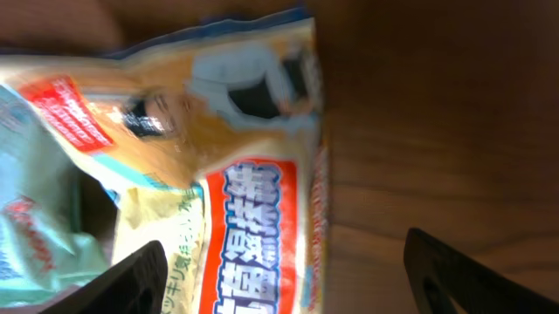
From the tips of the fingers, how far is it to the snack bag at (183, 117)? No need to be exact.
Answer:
6 cm
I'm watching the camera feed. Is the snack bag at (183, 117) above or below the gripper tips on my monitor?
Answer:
above
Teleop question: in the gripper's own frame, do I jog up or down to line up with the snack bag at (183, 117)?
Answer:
up
